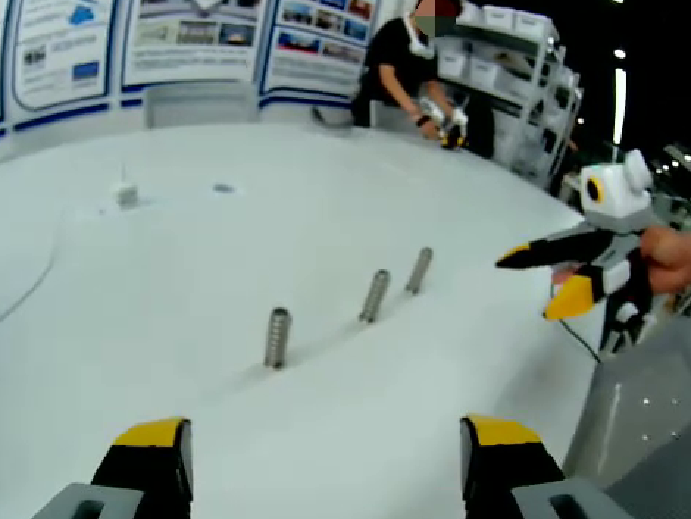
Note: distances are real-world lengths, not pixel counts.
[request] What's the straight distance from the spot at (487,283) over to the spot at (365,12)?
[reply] 270.0 centimeters.
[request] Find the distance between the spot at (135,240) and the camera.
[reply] 32.2 centimeters.
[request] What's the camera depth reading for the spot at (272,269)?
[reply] 33.8 centimeters.
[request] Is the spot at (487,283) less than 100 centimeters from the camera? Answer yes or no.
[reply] Yes.
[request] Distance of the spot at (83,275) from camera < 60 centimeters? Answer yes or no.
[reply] Yes.
